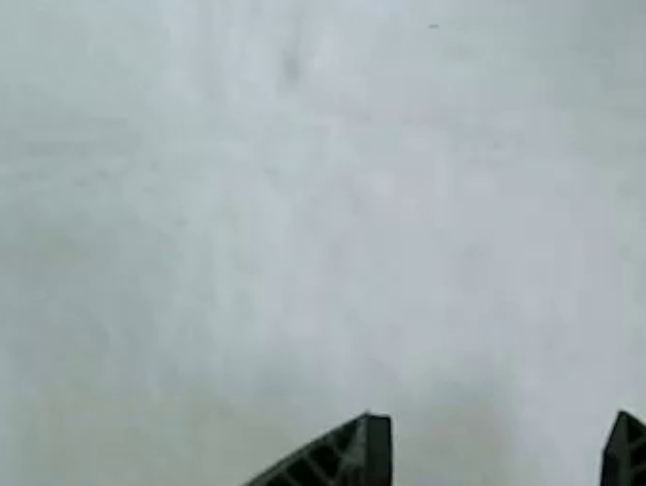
Q: Estimate the depth separation of the spot at pixel (2, 82) relative to the spot at pixel (488, 212).
[1] 7.1 cm [2] 4.6 cm
A: [2] 4.6 cm
Q: How far does the camera sit from the spot at pixel (37, 33)?
[1] 41.0 cm [2] 21.7 cm
A: [2] 21.7 cm
Q: Depth of the spot at pixel (355, 124) from the viewer?
[1] 18.4 cm [2] 4.2 cm [3] 38.7 cm [4] 8.8 cm
A: [1] 18.4 cm
Q: Could you estimate how far the spot at pixel (140, 202) is from the camera?
[1] 34.2 cm [2] 19.2 cm [3] 108.5 cm [4] 60.9 cm
A: [2] 19.2 cm
Q: The spot at pixel (614, 6) — depth?
[1] 30.6 cm [2] 17.7 cm
A: [2] 17.7 cm
Q: Checking: how far is the spot at pixel (37, 33) from the spot at pixel (469, 439)?
[1] 7.6 cm [2] 47.6 cm [3] 14.0 cm [4] 25.8 cm
A: [3] 14.0 cm
Q: how far is it the spot at pixel (2, 82) to the spot at pixel (488, 212)
[1] 11.9 cm [2] 5.9 cm
A: [1] 11.9 cm
